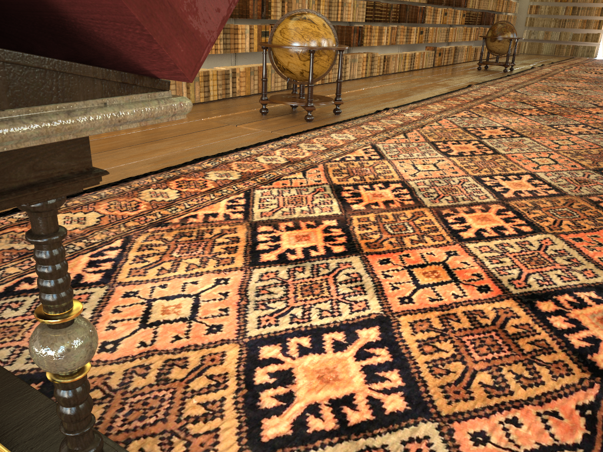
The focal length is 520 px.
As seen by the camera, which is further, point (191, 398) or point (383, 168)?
point (383, 168)

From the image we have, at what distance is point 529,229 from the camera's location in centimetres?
369

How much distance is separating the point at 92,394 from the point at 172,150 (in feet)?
12.7

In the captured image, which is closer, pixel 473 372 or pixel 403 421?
pixel 403 421

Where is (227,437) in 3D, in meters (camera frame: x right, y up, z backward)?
(-0.25, -0.68, -1.77)

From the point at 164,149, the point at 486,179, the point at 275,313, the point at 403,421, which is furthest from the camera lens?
the point at 164,149

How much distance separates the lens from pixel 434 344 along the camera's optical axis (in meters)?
2.33

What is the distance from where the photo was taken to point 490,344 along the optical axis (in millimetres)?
2360

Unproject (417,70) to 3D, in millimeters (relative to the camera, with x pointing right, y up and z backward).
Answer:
(3346, 4789, -15097)

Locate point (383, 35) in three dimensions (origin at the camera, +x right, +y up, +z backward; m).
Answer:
(2.16, 5.32, -13.82)

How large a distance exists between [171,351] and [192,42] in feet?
4.97

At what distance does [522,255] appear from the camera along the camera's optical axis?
3267 millimetres

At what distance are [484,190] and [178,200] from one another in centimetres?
257

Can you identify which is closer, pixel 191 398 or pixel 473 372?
pixel 191 398

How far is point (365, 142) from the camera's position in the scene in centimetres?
608

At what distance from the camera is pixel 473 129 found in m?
7.04

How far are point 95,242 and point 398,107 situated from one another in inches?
252

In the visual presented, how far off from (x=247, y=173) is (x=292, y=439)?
321cm

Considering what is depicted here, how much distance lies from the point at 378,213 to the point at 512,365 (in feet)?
5.97

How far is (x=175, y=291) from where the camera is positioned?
8.83 ft

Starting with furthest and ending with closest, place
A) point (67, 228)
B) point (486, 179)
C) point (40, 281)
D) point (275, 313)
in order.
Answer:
point (486, 179), point (67, 228), point (275, 313), point (40, 281)

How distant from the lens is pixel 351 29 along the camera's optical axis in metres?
12.4

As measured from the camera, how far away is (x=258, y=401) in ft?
6.39
